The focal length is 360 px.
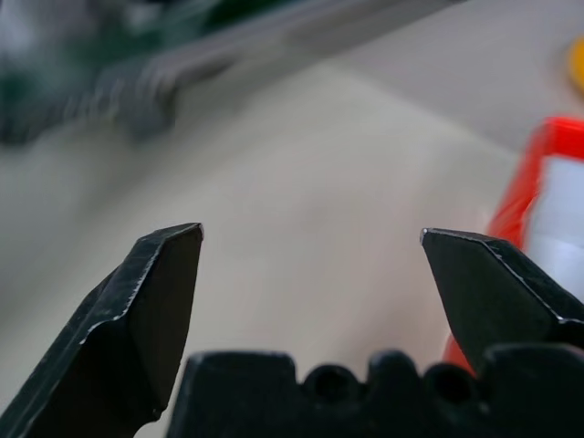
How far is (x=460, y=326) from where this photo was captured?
0.285ft

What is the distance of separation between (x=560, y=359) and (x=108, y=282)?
74 mm

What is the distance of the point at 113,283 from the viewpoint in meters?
0.065

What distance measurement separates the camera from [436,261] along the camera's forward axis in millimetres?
100

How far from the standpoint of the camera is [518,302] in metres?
0.066

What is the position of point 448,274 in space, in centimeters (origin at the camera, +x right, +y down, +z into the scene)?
(4.2, 1.5, 9.3)

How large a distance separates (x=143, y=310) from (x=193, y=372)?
0.76 inches

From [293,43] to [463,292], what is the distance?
15.85 inches

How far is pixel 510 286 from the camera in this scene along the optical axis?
68 millimetres

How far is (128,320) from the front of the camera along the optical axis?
2.30 inches

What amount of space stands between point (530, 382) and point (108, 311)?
6.4 centimetres

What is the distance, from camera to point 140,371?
0.062 m

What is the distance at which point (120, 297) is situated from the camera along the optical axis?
2.43 inches

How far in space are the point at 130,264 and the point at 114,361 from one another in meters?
0.018

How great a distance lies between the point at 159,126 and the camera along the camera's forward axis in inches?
13.17

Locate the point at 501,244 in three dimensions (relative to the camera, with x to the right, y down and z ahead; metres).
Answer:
(0.046, 0.006, 0.077)

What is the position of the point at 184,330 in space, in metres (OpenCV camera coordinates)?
(-0.024, 0.026, 0.083)

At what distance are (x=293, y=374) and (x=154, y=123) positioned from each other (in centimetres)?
33.2
